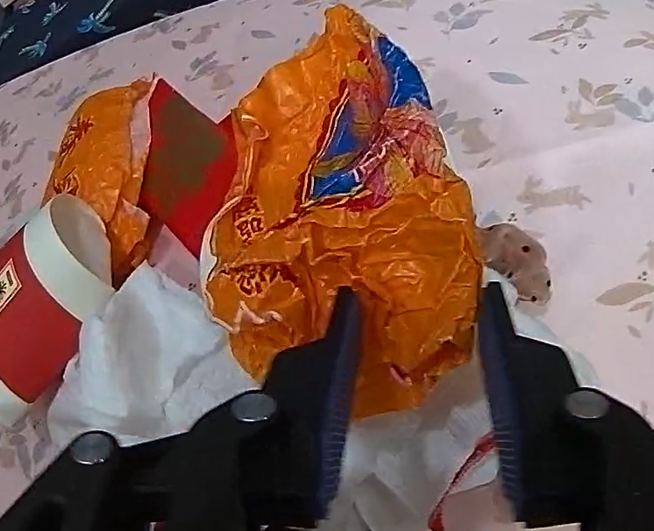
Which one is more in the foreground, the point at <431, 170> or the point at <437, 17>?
the point at <431, 170>

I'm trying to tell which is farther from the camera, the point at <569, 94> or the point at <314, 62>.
the point at <569, 94>

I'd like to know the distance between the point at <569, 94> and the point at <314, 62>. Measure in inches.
5.1 in

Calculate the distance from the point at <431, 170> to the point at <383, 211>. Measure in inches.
0.6 in

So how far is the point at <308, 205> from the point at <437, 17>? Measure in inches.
8.5 in

